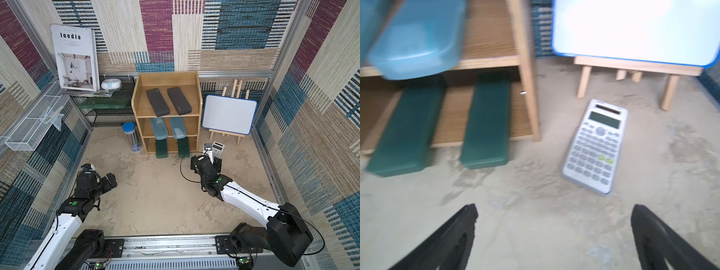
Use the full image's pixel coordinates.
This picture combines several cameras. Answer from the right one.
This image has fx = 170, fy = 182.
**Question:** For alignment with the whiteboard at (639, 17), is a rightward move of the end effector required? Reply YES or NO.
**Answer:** YES

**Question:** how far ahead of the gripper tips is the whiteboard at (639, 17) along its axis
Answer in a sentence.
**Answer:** I'd say 10.7 in.

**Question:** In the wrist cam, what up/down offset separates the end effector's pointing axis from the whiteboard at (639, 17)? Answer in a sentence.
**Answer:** You need 4.4 in up.

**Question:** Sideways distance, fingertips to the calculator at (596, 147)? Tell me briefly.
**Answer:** Estimate: 2.9 in to the right.

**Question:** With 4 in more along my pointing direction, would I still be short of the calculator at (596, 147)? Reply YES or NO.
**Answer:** YES

